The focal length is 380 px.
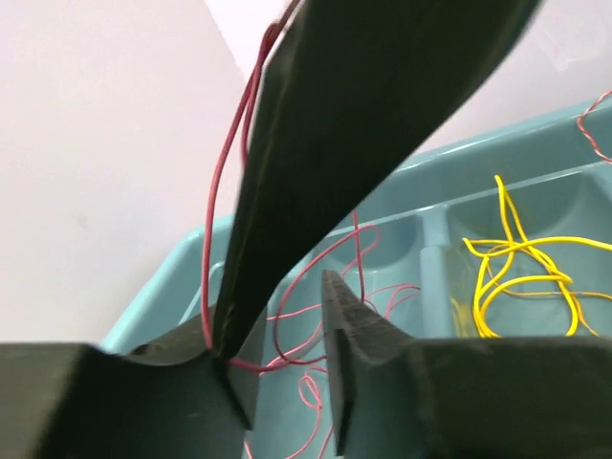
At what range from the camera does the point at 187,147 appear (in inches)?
17.22

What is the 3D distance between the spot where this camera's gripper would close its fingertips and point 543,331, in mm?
183

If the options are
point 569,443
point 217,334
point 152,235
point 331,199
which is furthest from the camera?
point 152,235

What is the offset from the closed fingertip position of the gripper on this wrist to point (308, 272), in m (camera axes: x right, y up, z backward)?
(0.006, -0.016, -0.178)

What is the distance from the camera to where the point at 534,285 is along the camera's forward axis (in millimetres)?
263

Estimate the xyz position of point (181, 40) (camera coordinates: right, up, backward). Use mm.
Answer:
(-149, 227, -433)

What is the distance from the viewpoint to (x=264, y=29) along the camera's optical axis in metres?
0.46

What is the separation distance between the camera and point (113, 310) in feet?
1.19

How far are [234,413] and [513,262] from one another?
0.26 m

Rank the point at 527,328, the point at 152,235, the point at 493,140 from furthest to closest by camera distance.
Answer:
1. the point at 152,235
2. the point at 493,140
3. the point at 527,328

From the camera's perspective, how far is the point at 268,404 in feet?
0.76

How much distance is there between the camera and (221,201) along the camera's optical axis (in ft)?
1.56

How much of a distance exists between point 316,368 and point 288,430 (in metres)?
0.05

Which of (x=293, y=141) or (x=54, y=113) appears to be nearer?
(x=293, y=141)

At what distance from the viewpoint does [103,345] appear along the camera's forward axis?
293 mm

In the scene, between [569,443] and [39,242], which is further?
[39,242]

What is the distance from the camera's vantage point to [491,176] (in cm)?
28.4

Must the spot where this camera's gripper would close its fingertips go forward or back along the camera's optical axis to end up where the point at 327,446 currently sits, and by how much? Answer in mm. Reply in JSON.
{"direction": "forward", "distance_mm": 83}

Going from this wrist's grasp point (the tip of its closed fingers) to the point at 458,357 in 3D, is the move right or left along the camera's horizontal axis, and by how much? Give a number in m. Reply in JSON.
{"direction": "right", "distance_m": 0.019}

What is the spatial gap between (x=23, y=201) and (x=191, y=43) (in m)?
0.26

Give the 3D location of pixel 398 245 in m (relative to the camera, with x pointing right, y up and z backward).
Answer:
(0.080, -0.009, -0.333)

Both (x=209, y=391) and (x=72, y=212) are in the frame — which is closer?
(x=209, y=391)

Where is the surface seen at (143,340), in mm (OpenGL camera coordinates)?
(-138, -88, -311)

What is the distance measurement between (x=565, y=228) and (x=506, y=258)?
0.173ft

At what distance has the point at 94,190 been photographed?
0.35 m

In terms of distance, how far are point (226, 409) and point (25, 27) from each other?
384 mm
